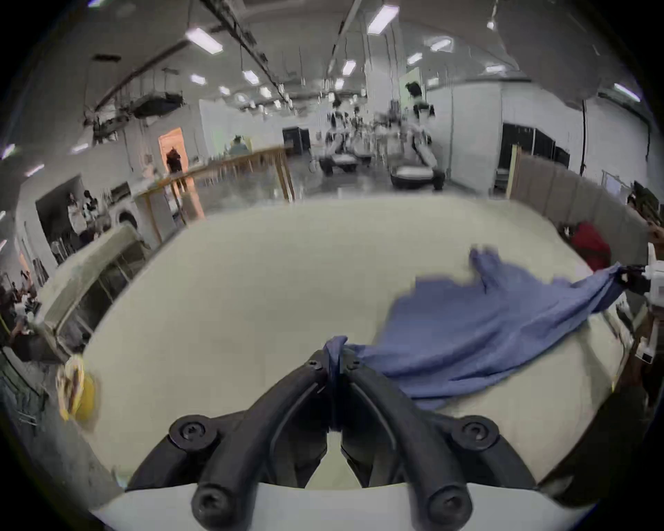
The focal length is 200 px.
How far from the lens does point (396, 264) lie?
45.7cm

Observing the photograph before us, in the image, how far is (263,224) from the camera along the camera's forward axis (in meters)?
0.720

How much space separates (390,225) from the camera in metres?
0.632

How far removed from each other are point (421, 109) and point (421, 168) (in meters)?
0.770

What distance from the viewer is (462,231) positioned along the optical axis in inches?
22.81

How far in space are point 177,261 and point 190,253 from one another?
58 mm

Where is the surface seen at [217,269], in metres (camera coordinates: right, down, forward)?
(-0.328, 0.011, 0.498)

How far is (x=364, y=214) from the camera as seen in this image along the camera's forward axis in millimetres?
719

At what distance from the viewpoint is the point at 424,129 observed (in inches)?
71.30

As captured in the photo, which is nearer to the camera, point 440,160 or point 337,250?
point 337,250

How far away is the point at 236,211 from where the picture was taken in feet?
2.937

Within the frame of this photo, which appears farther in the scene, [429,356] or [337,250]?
[337,250]

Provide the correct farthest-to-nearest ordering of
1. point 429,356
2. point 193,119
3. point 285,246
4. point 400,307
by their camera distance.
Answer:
point 193,119, point 285,246, point 400,307, point 429,356

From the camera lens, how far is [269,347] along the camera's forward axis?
299 millimetres

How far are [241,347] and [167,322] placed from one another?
235 mm

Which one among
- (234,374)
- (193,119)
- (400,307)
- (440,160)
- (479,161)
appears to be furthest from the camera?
(193,119)

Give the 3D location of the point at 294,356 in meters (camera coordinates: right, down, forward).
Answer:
(-0.059, 0.143, 0.285)

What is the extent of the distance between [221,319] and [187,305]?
0.132m

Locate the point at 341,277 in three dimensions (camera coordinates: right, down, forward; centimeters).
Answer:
(2.0, 2.5, 43.6)

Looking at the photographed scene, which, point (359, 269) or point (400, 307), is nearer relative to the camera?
point (400, 307)

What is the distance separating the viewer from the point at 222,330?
1.081 feet

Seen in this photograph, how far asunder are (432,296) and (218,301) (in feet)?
1.494

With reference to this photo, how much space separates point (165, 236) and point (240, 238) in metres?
2.164
